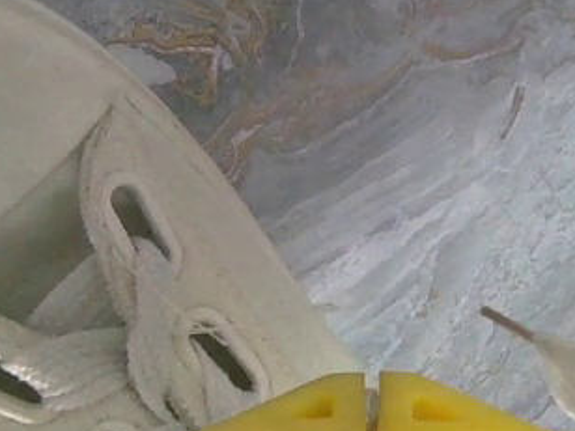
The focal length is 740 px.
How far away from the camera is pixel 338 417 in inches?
3.17

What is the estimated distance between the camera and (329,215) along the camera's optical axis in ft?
0.772

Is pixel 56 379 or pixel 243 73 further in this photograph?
pixel 243 73

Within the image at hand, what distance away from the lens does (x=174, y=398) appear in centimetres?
14.4

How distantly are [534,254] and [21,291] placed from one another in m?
0.203

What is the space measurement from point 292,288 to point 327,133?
0.073 m

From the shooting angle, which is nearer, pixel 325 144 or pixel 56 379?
pixel 56 379

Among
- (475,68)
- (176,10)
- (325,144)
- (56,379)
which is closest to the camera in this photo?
(56,379)

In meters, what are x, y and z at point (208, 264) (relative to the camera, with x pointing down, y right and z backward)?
(0.010, -0.016, -0.155)

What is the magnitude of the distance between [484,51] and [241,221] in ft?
0.457

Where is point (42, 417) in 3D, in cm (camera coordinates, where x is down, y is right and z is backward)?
(3.7, -4.5, -14.4)

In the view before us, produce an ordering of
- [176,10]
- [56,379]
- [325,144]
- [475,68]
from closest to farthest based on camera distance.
[56,379] → [176,10] → [325,144] → [475,68]

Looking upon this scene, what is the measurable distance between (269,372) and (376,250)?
9.8cm

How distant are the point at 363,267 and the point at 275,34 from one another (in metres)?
0.081

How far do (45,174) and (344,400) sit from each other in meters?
0.084

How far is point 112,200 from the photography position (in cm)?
14.6

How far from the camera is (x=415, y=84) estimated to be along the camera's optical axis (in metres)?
0.250

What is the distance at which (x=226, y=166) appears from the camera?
8.51 inches

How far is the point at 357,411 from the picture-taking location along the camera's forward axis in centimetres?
8.1

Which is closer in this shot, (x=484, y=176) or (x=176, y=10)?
(x=176, y=10)

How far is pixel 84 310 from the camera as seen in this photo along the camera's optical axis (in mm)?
147

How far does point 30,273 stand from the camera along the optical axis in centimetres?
14.4

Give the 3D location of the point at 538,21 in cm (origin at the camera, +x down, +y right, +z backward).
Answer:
(-7.7, 10.1, -28.0)
